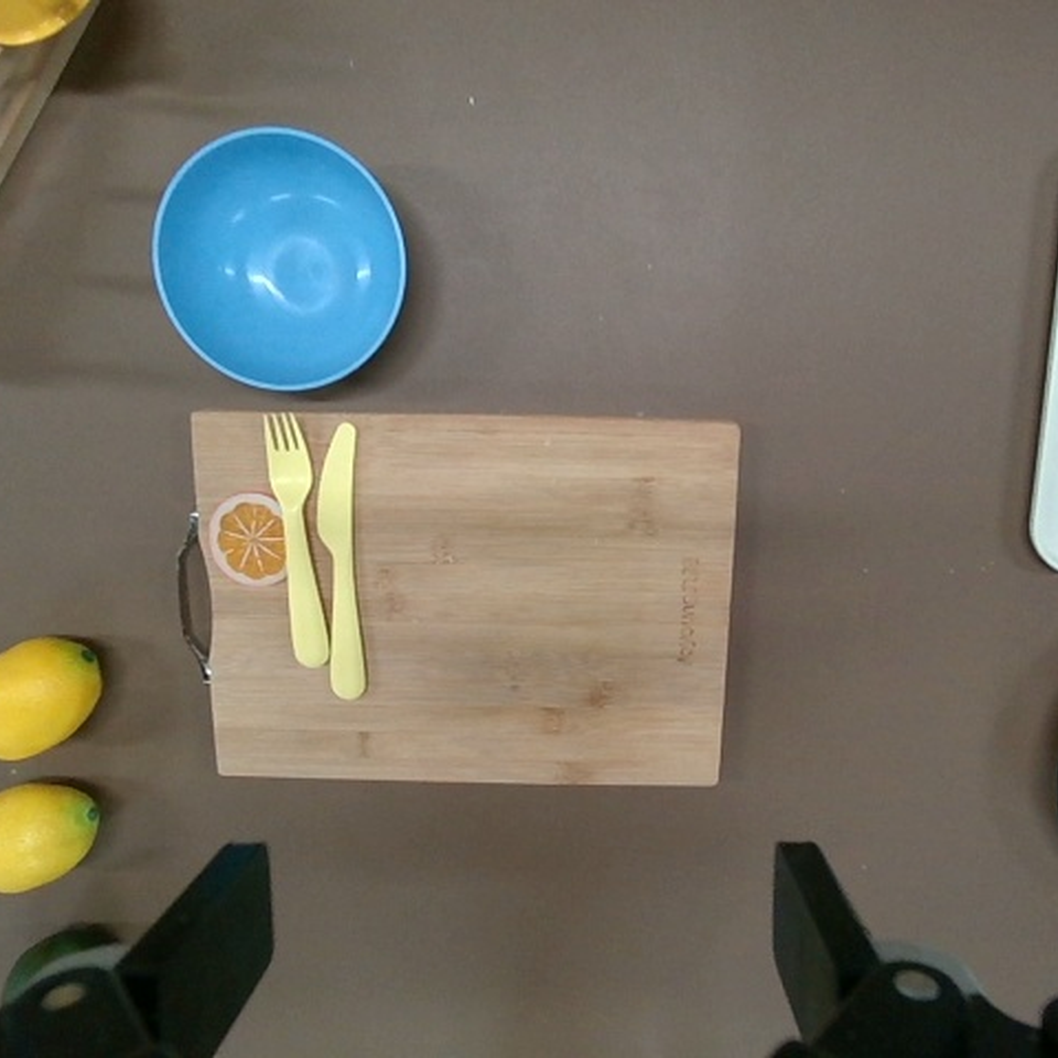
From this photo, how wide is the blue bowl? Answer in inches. Roughly 5.2 inches.
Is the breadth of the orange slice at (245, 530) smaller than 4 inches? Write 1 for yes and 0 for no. 1
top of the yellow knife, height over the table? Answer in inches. Roughly 0.6 inches.
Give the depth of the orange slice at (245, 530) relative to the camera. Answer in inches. Roughly 20.4 inches.
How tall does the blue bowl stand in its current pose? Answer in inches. Roughly 1.9 inches.
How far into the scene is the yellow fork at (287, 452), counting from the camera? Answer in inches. Roughly 20.0 inches.
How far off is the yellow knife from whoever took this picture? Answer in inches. Roughly 20.2 inches.
